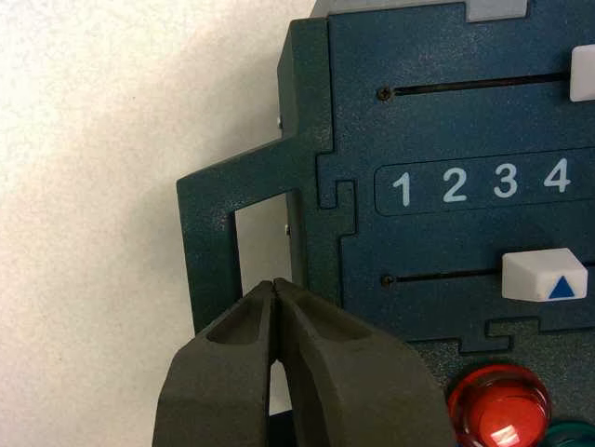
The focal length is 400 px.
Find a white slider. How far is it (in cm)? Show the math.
Pixel: (547, 275)
Endpoints: (542, 249), (546, 301)
Size in the image = √((546 − 542)² + (301 − 249)²) = 52 px
Actual size ≈ 1.5 cm
Depth = focal length × actual size / size in the image = 400 × 1.5 / 52 = 11.5 cm
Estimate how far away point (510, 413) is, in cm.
12.5
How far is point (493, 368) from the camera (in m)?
0.13
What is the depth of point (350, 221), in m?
0.12
